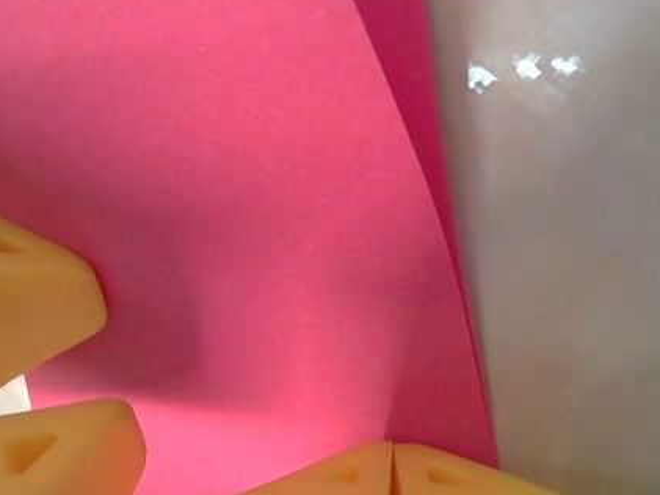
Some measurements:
Input: What's the distance to point [49, 122] from the camera position?
Output: 100 mm, roughly.
Input: Estimate how far from the lens the sheet near [177, 91] is.
Output: Somewhere near 87 mm.
Input: dist the sheet near [177, 91] to point [130, 110]?
Output: Just about 9 mm.
Input: How far is point [276, 417] from me, looking through this camera?
Output: Maybe 99 mm.
Input: Range to point [163, 61]?
Output: Maybe 86 mm.
Input: Say the depth of point [130, 110].
Output: That's 92 mm.
Input: How far does point [267, 303] lie from the point of view of this shot?
Output: 91 mm, roughly.
Input: Tell me the distance from the viewpoint to point [143, 16].
Output: 85 mm.
